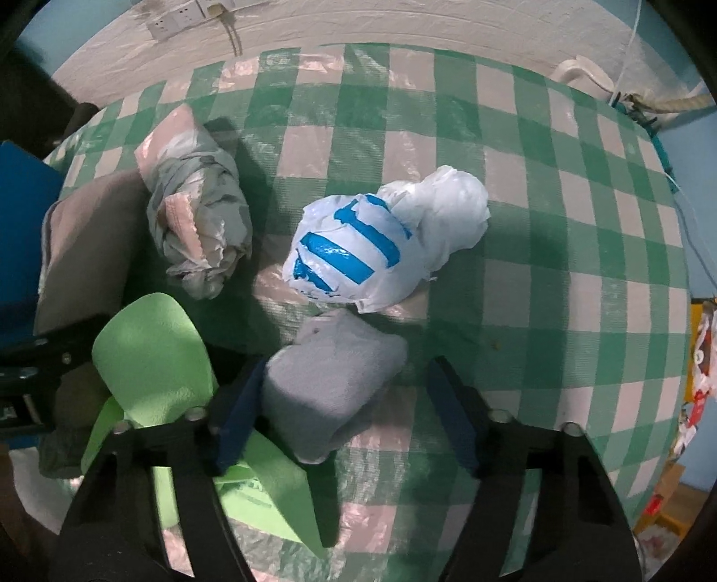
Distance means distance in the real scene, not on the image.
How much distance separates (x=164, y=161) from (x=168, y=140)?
14 millimetres

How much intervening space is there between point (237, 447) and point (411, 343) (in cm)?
9.1

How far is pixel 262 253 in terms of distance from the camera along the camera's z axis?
5.55 inches

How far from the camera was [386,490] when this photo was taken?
0.384ft

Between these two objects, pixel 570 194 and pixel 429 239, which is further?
pixel 570 194

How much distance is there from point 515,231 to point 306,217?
0.11 metres

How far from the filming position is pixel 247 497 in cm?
11.6

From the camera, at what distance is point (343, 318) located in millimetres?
109

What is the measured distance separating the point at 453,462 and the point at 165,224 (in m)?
0.18

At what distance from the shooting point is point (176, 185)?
101mm

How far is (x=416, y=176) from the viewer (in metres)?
0.14

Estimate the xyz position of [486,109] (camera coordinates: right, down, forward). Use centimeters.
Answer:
(9.0, -11.6, 13.4)

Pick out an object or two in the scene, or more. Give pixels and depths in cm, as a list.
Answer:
- small grey plush roll (331, 381): 9.5 cm

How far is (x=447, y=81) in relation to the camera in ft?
0.44

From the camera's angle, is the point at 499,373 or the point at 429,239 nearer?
the point at 429,239

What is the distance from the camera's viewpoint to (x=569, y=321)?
123 millimetres

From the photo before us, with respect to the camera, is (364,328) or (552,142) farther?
(552,142)

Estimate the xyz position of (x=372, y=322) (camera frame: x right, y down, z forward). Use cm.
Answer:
(1.2, 1.6, 13.4)
